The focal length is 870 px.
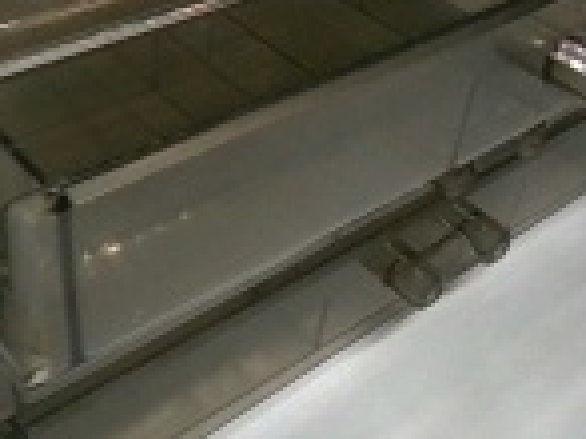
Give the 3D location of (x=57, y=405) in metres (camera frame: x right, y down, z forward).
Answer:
(-0.039, 0.031, 0.144)

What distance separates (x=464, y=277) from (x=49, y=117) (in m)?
0.15

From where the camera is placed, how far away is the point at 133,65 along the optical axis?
0.11 meters

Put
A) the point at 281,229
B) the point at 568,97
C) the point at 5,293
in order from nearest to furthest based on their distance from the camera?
the point at 5,293
the point at 281,229
the point at 568,97

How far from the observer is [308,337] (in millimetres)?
192

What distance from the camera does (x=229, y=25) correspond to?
121mm

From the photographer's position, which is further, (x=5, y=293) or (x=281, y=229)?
(x=281, y=229)

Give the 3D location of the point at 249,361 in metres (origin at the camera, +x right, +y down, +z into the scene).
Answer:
(-0.009, 0.029, 0.179)

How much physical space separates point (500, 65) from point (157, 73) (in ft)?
0.19

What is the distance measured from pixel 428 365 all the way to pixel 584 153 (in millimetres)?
81

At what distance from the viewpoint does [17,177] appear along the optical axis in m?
0.10

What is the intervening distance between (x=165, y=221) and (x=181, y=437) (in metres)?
0.09

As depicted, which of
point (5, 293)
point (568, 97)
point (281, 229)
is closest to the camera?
point (5, 293)

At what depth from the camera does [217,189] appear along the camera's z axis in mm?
109

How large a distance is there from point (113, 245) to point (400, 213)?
9.9cm

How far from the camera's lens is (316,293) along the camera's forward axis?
0.18 m

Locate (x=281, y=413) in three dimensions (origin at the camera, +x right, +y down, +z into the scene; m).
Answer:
(-0.003, 0.043, 0.193)

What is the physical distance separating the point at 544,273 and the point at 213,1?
0.491 ft

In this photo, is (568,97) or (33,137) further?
(568,97)

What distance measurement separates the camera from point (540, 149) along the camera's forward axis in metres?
0.22

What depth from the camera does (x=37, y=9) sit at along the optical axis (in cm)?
10.8

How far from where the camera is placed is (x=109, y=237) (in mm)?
100
